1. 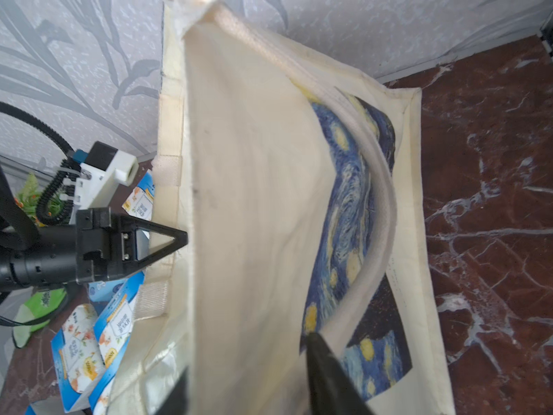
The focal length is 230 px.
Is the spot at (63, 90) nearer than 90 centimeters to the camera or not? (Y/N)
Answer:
Y
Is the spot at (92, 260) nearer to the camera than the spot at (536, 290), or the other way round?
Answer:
The spot at (92, 260), by the look of it.
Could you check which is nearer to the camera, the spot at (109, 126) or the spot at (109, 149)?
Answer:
The spot at (109, 149), it seems.
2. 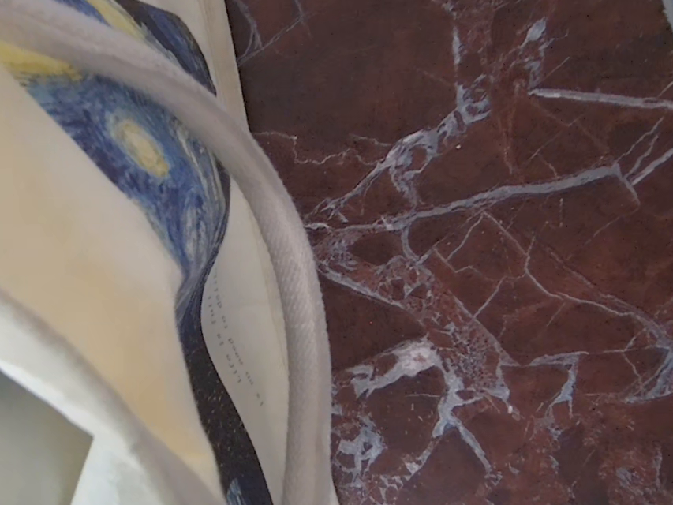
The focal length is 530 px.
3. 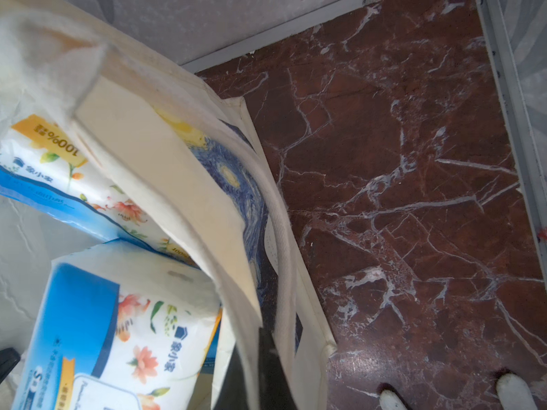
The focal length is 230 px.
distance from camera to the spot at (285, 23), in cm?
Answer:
Looks like 34.3 centimeters.
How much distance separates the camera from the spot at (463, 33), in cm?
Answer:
Maybe 31.3 centimeters.
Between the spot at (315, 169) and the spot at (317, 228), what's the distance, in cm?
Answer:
Around 7.7 centimeters.
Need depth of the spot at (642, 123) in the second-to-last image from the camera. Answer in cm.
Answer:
33.8 centimeters from the camera.
